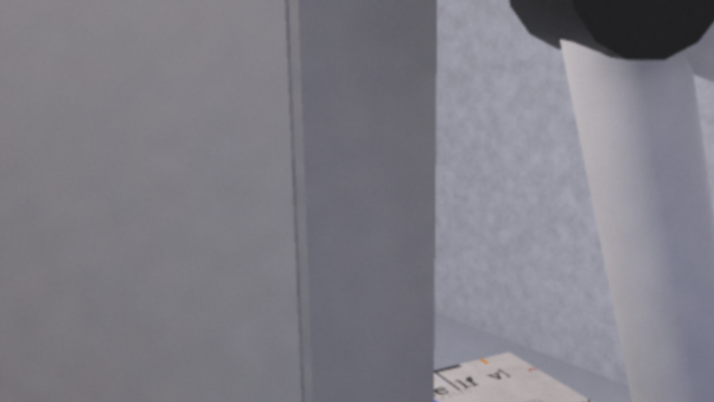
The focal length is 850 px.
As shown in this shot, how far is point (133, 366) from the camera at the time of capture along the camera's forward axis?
511 mm

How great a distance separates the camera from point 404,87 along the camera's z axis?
1.804 feet

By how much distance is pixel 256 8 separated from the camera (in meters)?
0.426

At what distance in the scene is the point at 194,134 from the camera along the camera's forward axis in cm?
45.8
